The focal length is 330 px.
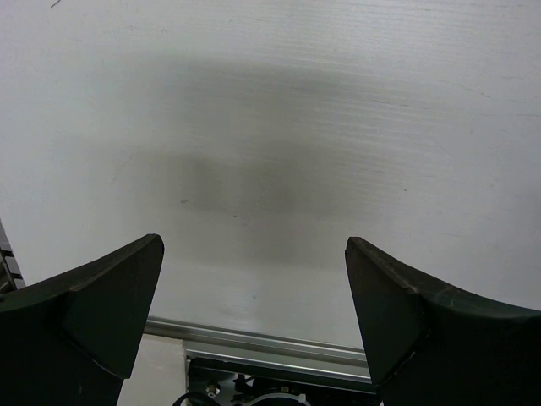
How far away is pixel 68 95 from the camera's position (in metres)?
0.208

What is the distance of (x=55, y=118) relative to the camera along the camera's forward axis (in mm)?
218

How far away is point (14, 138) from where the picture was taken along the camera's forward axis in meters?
0.229

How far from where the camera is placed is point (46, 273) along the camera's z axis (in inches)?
11.81

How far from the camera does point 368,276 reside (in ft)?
0.382

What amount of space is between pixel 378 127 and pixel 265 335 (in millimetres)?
214

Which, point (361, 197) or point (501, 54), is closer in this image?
point (501, 54)

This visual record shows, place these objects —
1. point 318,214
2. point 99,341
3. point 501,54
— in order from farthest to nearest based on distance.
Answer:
1. point 318,214
2. point 501,54
3. point 99,341

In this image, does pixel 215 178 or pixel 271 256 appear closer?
pixel 215 178

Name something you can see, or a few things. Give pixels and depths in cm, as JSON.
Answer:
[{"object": "rail", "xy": [270, 347], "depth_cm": 32.1}]

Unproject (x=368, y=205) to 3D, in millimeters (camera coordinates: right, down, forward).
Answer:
(72, -1, 226)

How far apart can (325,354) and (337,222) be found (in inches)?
6.07

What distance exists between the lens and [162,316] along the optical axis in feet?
1.030

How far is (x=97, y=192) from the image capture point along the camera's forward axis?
0.246 m

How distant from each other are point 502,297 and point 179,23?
299 millimetres

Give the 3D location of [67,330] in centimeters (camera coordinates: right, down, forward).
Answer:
(-4.8, 3.0, 8.0)

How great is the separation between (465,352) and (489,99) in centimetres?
17.4

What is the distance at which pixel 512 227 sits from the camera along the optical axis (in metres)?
0.224
